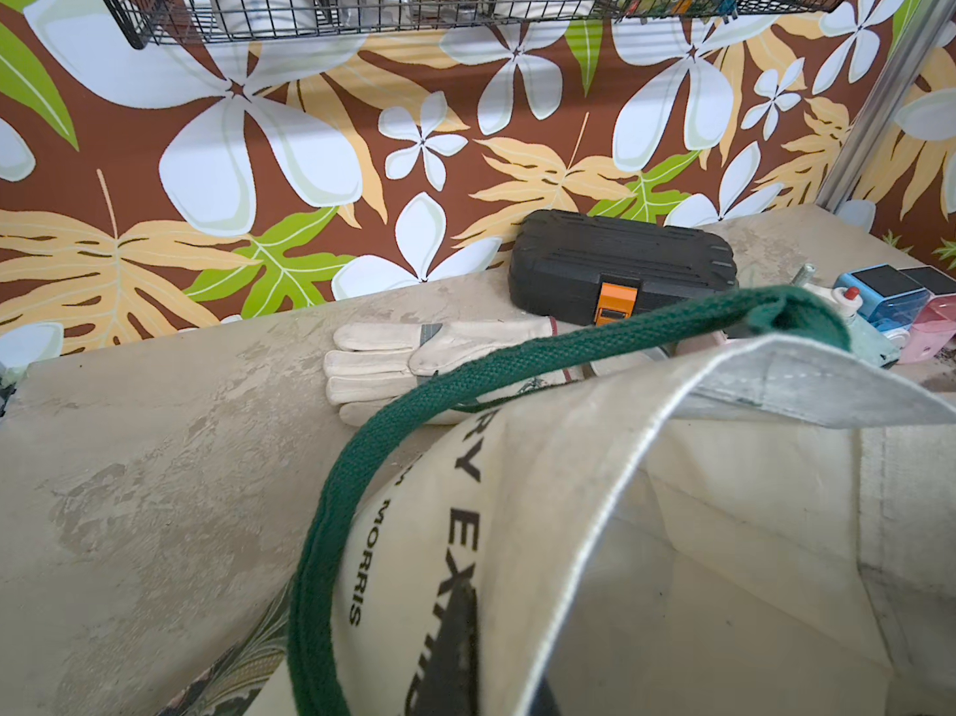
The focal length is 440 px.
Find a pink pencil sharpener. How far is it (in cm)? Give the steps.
Pixel: (952, 302)
Edges: (938, 351), (939, 271)
Span in the image = sqrt((939 - 938)^2 + (351 - 271)^2) = 80 px
Real span ≈ 7.7 cm
Depth = focal length * real span / span in the image = 440 * 7.7 / 80 = 42.4 cm
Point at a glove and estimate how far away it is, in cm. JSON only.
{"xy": [390, 354], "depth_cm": 45.4}
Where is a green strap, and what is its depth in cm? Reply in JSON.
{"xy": [782, 308], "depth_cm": 11.6}
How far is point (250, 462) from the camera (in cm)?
37.7
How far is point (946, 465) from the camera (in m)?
0.142
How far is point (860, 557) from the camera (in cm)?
16.7
